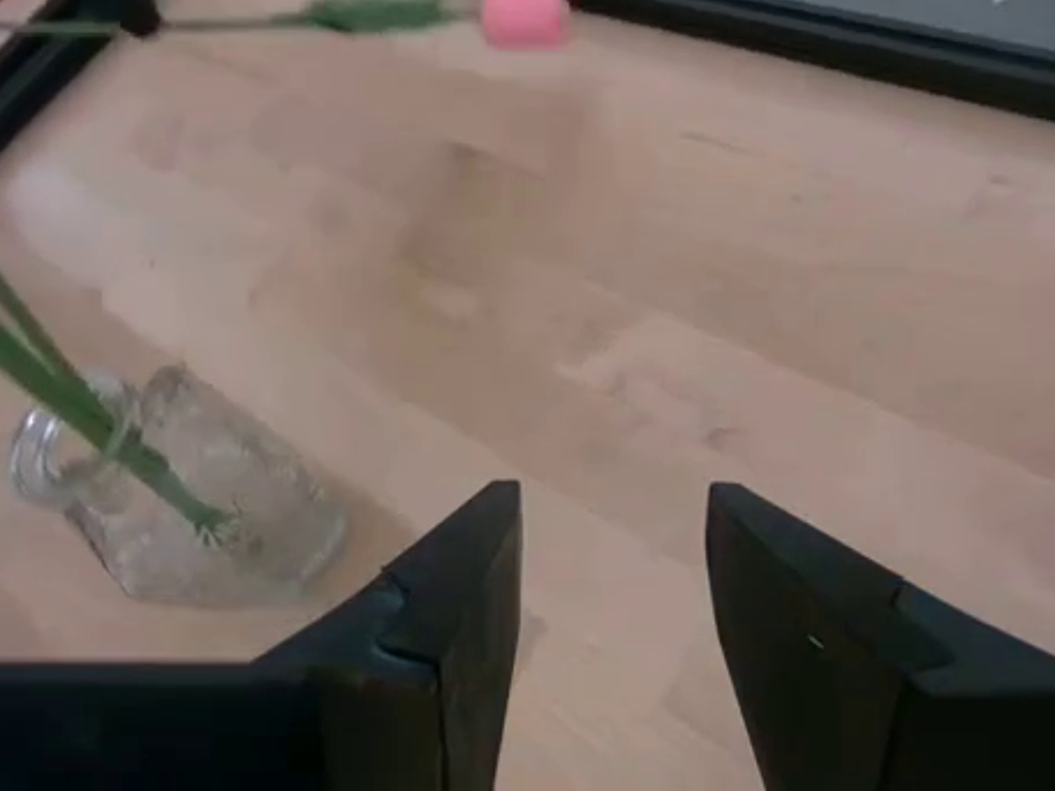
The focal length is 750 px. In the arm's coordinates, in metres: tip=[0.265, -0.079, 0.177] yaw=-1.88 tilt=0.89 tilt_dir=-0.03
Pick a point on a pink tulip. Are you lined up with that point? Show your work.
Pink tulip: pixel (537, 28)
Where the gripper would land if lowered straight down: (750, 660)
Error right in the picture ~ -0.072 m
Error up in the picture ~ 0.330 m
Picture right, in the arm's axes = (cos(yaw), sin(yaw)) = (cos(-1.88), sin(-1.88)) = (-0.304, -0.953)
Picture up, in the arm's axes = (-sin(yaw), cos(yaw)) = (0.953, -0.304)
Move = error right * picture right + error up * picture up = -0.072 * (-0.304, -0.953) + 0.330 * (0.953, -0.304) = (0.336, -0.032) m
Target = tip + move = (0.265, -0.079) + (0.336, -0.032) = (0.601, -0.111) m
Distance to move = sqrt(0.336**2 + (-0.032)**2) = 0.338 m
Lined up (within 0.02 m)? 0.338 >= 0.02, so no
